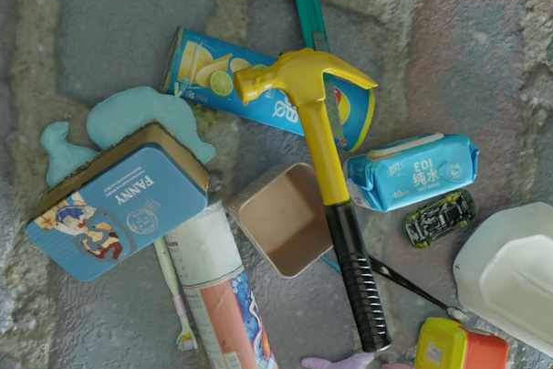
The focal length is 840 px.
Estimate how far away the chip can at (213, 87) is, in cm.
86.3
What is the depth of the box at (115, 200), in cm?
79.8
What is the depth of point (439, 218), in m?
0.940
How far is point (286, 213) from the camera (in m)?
0.820
